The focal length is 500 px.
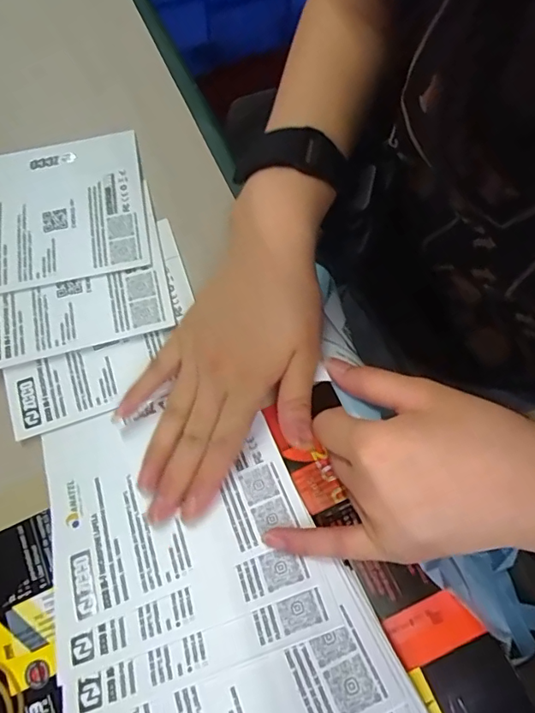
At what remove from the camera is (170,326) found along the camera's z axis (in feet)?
0.964

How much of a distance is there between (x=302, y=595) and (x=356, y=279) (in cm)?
17.3

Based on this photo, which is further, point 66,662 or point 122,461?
point 122,461

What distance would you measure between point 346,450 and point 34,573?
17.9 cm

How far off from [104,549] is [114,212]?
0.657 ft

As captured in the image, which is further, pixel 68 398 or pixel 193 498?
pixel 68 398

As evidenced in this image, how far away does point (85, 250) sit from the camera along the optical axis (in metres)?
0.305

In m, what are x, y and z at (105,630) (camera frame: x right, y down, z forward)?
(-0.072, 0.120, 0.226)

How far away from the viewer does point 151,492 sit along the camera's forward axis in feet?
0.838

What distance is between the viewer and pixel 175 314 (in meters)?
0.298

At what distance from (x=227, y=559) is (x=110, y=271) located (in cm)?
17.8

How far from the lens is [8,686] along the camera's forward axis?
254 millimetres

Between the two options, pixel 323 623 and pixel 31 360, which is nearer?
pixel 323 623

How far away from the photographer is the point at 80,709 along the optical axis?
21.2 centimetres

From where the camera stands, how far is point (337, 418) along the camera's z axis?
23.7 centimetres

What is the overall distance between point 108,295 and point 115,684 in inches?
7.71

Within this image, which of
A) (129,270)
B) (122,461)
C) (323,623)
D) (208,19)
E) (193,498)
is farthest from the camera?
(208,19)

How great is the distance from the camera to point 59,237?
0.309 metres

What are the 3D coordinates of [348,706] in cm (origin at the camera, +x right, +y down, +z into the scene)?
(3.1, 13.2, 20.1)

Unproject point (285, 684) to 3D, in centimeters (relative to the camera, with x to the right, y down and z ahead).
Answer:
(0.7, 13.0, 20.9)

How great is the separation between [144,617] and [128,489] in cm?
6.1

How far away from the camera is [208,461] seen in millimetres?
253

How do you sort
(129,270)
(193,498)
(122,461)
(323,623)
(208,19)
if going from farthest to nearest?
(208,19) > (129,270) > (122,461) > (193,498) > (323,623)
